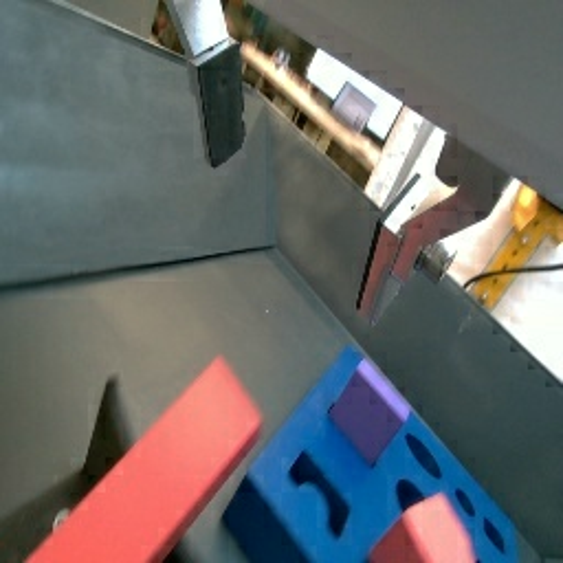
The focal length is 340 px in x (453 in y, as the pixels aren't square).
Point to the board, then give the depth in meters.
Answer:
(363, 491), 0.292 meters

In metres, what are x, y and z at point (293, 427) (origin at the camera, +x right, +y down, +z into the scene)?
(0.016, 0.095, 0.297)

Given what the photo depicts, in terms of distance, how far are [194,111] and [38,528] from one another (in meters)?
0.414

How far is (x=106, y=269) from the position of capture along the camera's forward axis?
0.370 meters

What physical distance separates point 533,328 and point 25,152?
0.660 m

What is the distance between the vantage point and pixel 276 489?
25.0 cm

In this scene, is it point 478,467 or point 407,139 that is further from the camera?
point 407,139

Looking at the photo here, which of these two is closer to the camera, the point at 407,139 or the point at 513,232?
the point at 513,232

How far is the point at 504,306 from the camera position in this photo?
52.8 centimetres

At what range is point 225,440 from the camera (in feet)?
0.603

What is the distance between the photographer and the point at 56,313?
310 mm

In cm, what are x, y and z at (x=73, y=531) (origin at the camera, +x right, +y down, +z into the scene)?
(-9.7, 9.0, 16.4)

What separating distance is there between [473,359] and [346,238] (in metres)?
0.233

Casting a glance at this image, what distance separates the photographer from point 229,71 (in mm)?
144

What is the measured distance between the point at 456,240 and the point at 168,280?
18.29 inches

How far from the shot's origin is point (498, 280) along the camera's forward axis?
0.520 m

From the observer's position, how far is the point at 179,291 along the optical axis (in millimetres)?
417

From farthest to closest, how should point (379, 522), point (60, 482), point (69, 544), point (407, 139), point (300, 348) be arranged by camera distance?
point (407, 139) > point (300, 348) > point (379, 522) > point (60, 482) > point (69, 544)
